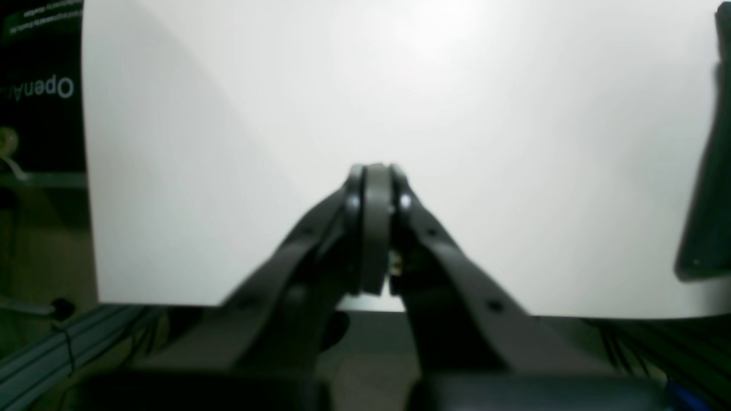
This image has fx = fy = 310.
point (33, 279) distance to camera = 945 millimeters
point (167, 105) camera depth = 173 millimeters
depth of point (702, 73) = 159 millimeters
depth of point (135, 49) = 171 millimeters
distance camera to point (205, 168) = 176 millimeters
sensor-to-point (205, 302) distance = 184 millimeters
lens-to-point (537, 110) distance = 164 millimeters
